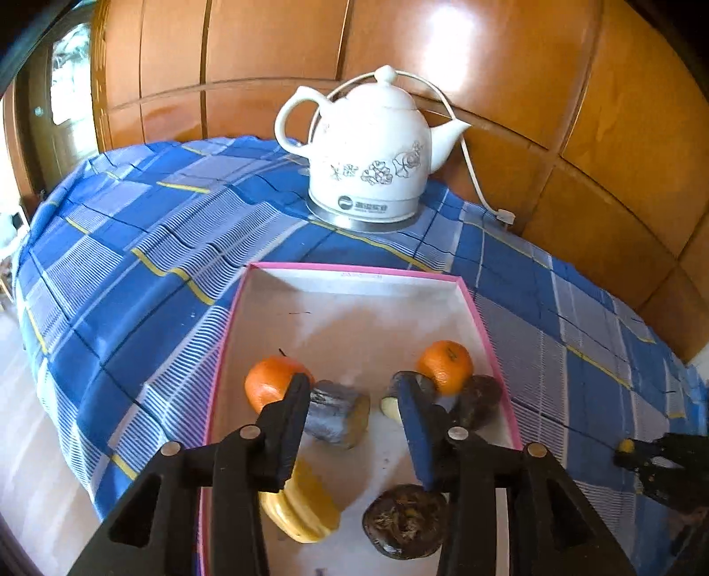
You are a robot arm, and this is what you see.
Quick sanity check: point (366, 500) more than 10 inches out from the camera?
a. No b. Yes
a.
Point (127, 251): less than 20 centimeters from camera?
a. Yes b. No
b.
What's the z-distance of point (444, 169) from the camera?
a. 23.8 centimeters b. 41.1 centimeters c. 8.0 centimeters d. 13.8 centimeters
b.
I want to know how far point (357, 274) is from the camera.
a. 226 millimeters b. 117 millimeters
a.
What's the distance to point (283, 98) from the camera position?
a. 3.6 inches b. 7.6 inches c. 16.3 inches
c.
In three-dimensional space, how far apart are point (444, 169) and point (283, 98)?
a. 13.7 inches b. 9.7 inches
a.
